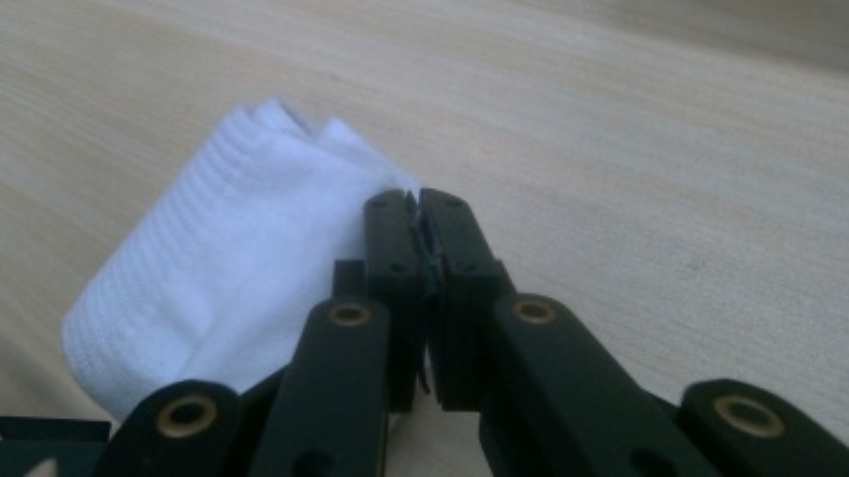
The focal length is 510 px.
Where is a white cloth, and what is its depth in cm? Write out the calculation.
Location: (191, 308)
Edges: (113, 412), (347, 129)
Size in pixels = √((347 − 113)² + (412 − 129)²) = 367 px
Actual size ≈ 6.9 cm
Distance = focal length × actual size / size in pixels = 510 × 6.9 / 367 = 9.6 cm
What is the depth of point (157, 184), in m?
0.168
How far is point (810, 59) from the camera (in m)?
0.119
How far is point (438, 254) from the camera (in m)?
0.079
